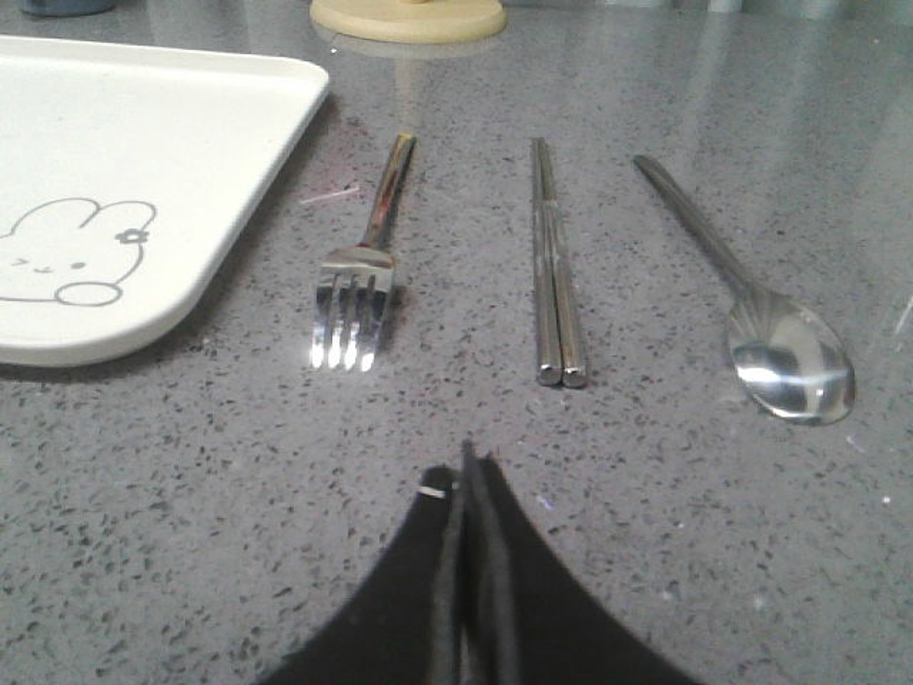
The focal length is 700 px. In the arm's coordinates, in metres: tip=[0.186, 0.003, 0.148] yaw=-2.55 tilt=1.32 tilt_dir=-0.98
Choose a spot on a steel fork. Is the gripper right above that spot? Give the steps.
Steel fork: at (358, 280)
Where the gripper would land: (469, 656)
Error right in the picture ~ -0.033 m
Error up in the picture ~ 0.114 m
Picture right, in the arm's axes = (cos(yaw), sin(yaw)) = (cos(-2.55), sin(-2.55)) = (-0.830, -0.558)
Picture up, in the arm's axes = (-sin(yaw), cos(yaw)) = (0.558, -0.830)
Move = error right * picture right + error up * picture up = -0.033 * (-0.830, -0.558) + 0.114 * (0.558, -0.830) = (0.091, -0.076) m
Target = tip + move = (0.186, 0.003) + (0.091, -0.076) = (0.277, -0.073) m
Length of the move = sqrt(0.091**2 + (-0.076)**2) = 0.119 m
Lined up (within 0.02 m)? 0.119 >= 0.02, so no
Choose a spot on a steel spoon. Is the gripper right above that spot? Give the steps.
Steel spoon: at (763, 323)
Where the gripper would land: (469, 656)
Error right in the picture ~ 0.101 m
Error up in the picture ~ 0.118 m
Picture right, in the arm's axes = (cos(yaw), sin(yaw)) = (cos(-2.55), sin(-2.55)) = (-0.830, -0.558)
Picture up, in the arm's axes = (-sin(yaw), cos(yaw)) = (0.558, -0.830)
Move = error right * picture right + error up * picture up = 0.101 * (-0.830, -0.558) + 0.118 * (0.558, -0.830) = (-0.018, -0.154) m
Target = tip + move = (0.186, 0.003) + (-0.018, -0.154) = (0.168, -0.151) m
Length of the move = sqrt((-0.018)**2 + (-0.154)**2) = 0.155 m
Lined up (within 0.02 m)? 0.155 >= 0.02, so no
